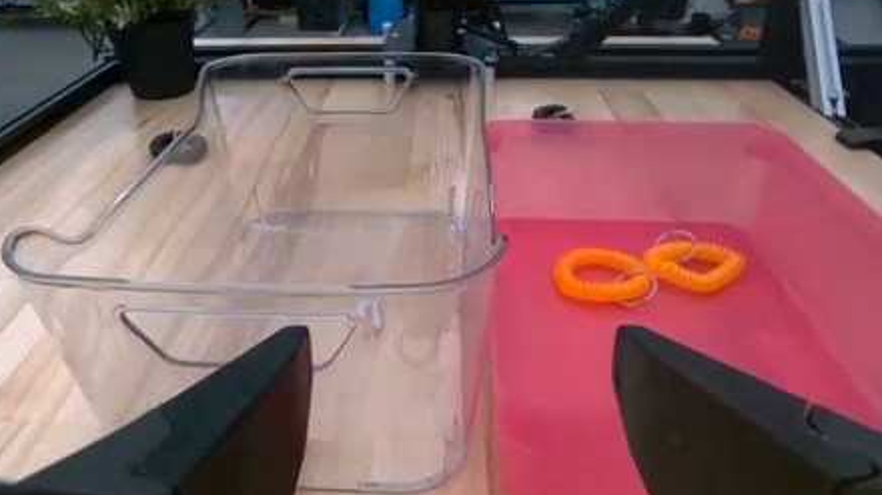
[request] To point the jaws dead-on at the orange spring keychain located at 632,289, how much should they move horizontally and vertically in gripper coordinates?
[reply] right 11.5 cm / down 9.2 cm
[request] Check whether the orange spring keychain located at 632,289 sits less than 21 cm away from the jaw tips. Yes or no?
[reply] no
